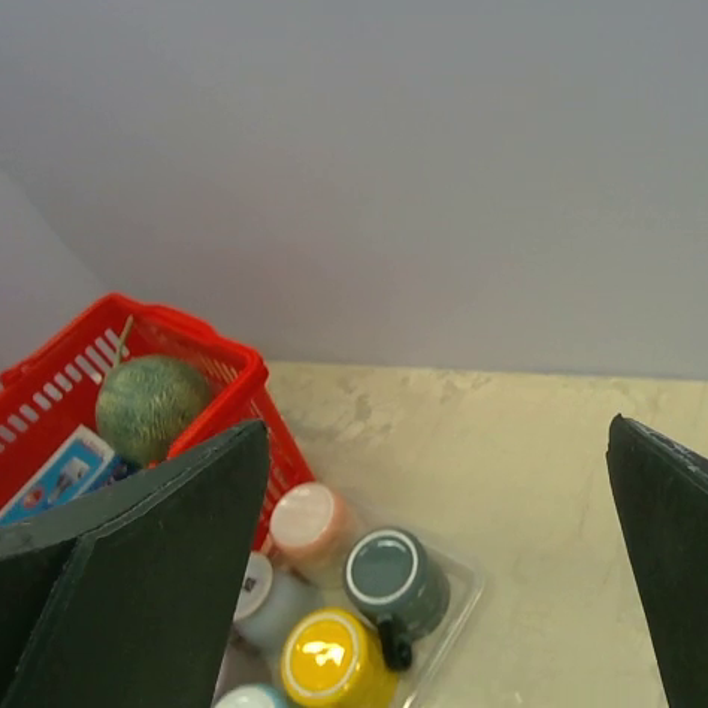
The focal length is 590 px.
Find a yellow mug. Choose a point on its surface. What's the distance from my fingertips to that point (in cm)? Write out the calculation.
Where the fingertips would meet: at (436, 429), depth ≈ 14.9 cm
Yellow mug: at (332, 659), depth ≈ 51.1 cm
Forward = object depth − fingertip depth = 51.1 − 14.9 = 36.2 cm
Right of the fingertips ≈ -9.5 cm
Down from the fingertips ≈ 24.5 cm
Total distance = √(forward² + right² + down²) = √(36.2² + (-9.5)² + 24.5²) = 44.7 cm
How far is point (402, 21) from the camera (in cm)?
48.4
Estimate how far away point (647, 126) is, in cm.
49.1
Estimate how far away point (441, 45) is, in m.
0.489
